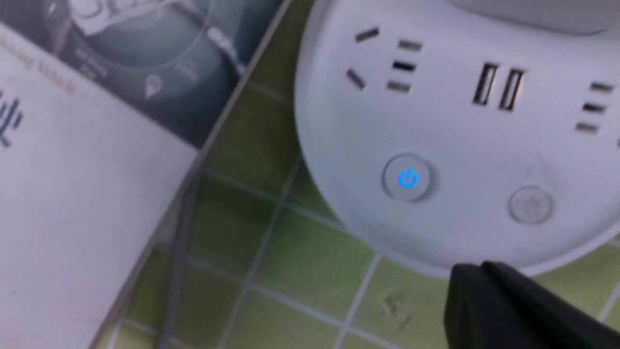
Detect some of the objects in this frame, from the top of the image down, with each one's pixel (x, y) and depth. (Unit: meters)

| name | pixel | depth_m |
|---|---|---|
| white printed box | [107, 107] | 0.144 |
| white power strip | [441, 134] | 0.146 |
| gray cable | [181, 243] | 0.190 |

